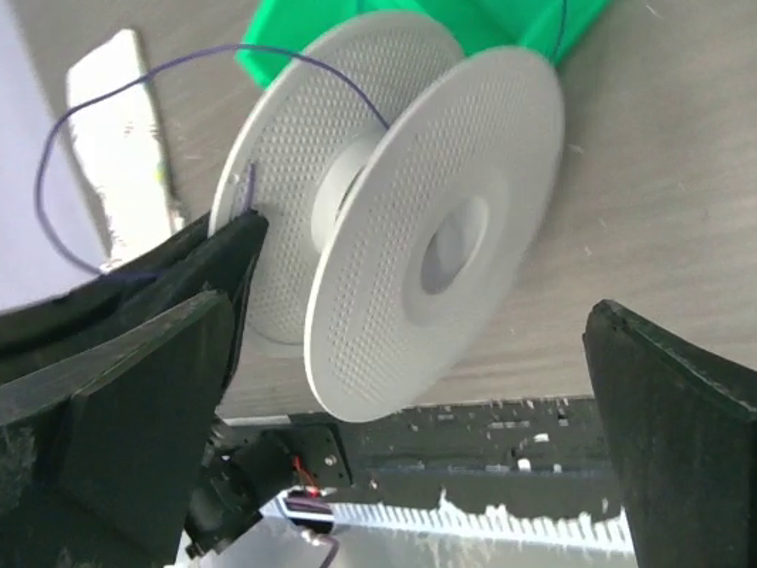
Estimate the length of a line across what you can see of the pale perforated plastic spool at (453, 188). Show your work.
Physical size ~ 18.3 cm
Edge pixels: (348, 419), (518, 48)
Size in the image = sqrt((518 - 348)**2 + (419 - 48)**2) = 408 px
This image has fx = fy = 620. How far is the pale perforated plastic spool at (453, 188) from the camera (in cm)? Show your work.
Depth = focal length * physical size / size in the image = 620 * 18.3 / 408 = 27.8 cm
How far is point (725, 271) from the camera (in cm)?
37.9
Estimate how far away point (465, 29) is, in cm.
37.4
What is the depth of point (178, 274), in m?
0.248
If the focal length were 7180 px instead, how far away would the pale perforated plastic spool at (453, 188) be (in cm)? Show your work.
Depth = focal length * physical size / size in the image = 7180 * 18.3 / 408 = 322.0 cm
